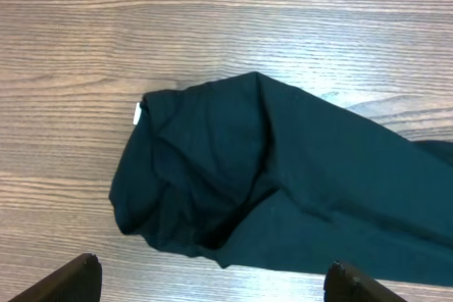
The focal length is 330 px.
Measured at the fingertips, my distance to the dark fabric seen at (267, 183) is 28 cm.
